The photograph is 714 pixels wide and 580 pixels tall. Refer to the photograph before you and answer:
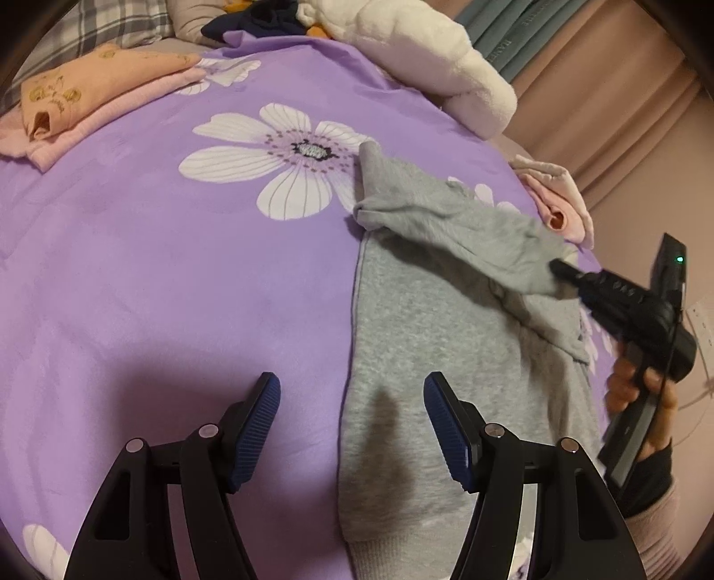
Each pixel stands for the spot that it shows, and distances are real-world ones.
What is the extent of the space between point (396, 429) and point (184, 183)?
0.209m

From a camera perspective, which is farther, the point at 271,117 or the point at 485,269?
the point at 271,117

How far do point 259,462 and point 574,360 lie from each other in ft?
1.429

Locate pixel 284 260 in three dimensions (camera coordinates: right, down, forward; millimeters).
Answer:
(-44, -28, 165)

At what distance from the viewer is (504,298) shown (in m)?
0.260

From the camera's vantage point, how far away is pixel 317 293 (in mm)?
164

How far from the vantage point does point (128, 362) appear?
0.091 m

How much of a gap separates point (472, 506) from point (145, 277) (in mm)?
221

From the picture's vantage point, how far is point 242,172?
188 millimetres

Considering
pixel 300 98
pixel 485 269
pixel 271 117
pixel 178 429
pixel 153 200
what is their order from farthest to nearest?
pixel 300 98 > pixel 271 117 > pixel 485 269 > pixel 153 200 > pixel 178 429

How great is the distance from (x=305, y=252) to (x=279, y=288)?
3.5 cm

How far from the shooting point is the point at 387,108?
413 mm

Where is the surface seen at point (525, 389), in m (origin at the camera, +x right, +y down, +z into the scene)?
(0.151, 0.075, 0.204)

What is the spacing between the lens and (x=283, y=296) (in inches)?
5.97

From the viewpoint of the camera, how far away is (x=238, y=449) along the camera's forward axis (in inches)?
2.69

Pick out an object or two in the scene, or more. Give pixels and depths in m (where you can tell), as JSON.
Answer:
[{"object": "grey sweatshirt", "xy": [429, 339], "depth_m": 0.182}, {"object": "pink garment", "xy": [558, 201], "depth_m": 0.494}, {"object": "white plush pillow", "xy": [424, 58]}, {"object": "purple flowered bedspread", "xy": [179, 286], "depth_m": 0.122}]

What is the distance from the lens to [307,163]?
23.7cm
